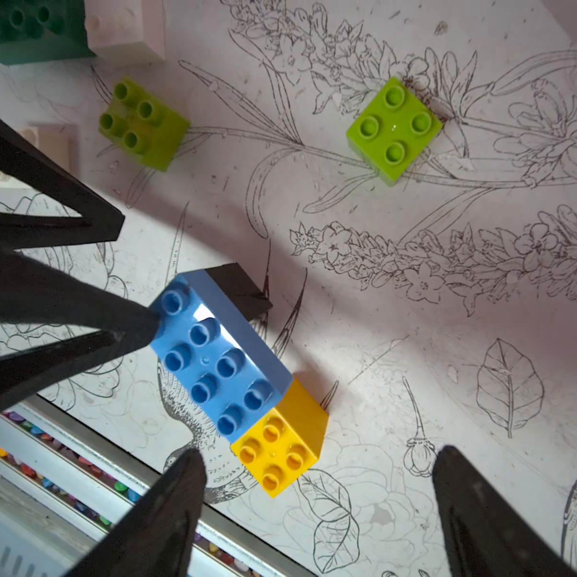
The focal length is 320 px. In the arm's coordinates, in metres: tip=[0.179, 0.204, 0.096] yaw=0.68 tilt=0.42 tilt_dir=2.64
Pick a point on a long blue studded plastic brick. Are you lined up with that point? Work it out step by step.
Long blue studded plastic brick: pixel (209, 347)
Going straight down, the gripper lands at: (347, 365)
Gap right in the picture ~ -0.051 m
Gap up in the picture ~ 0.022 m
Picture right, in the arm's axes = (cos(yaw), sin(yaw)) = (cos(0.68), sin(0.68)) = (0.778, 0.629)
Picture up, in the arm's axes = (-sin(yaw), cos(yaw)) = (-0.629, 0.778)
Move = gap right * picture right + gap up * picture up = -0.051 * (0.778, 0.629) + 0.022 * (-0.629, 0.778) = (-0.054, -0.015) m
Target = tip + move = (0.179, 0.204) + (-0.054, -0.015) = (0.125, 0.189) m
Length of the move = sqrt((-0.054)**2 + (-0.015)**2) = 0.056 m
Lined up (within 0.02 m)? 0.056 >= 0.02, so no
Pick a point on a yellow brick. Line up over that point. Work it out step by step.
Yellow brick: pixel (276, 449)
Going straight down, the gripper lands at: (347, 365)
Gap right in the picture ~ -0.029 m
Gap up in the picture ~ -0.028 m
Picture right, in the arm's axes = (cos(yaw), sin(yaw)) = (cos(0.68), sin(0.68)) = (0.778, 0.629)
Picture up, in the arm's axes = (-sin(yaw), cos(yaw)) = (-0.629, 0.778)
Move = gap right * picture right + gap up * picture up = -0.029 * (0.778, 0.629) + (-0.028) * (-0.629, 0.778) = (-0.005, -0.040) m
Target = tip + move = (0.179, 0.204) + (-0.005, -0.040) = (0.174, 0.164) m
Length of the move = sqrt((-0.005)**2 + (-0.040)**2) = 0.040 m
Lined up before moving (within 0.02 m)? 0.040 >= 0.02, so no
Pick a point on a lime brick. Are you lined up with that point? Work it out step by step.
Lime brick: pixel (395, 129)
Going straight down, the gripper lands at: (347, 365)
Gap right in the picture ~ 0.022 m
Gap up in the picture ~ 0.112 m
Picture right, in the arm's axes = (cos(yaw), sin(yaw)) = (cos(0.68), sin(0.68)) = (0.778, 0.629)
Picture up, in the arm's axes = (-sin(yaw), cos(yaw)) = (-0.629, 0.778)
Move = gap right * picture right + gap up * picture up = 0.022 * (0.778, 0.629) + 0.112 * (-0.629, 0.778) = (-0.053, 0.101) m
Target = tip + move = (0.179, 0.204) + (-0.053, 0.101) = (0.126, 0.305) m
Length of the move = sqrt((-0.053)**2 + 0.101**2) = 0.114 m
Lined up (within 0.02 m)? 0.114 >= 0.02, so no
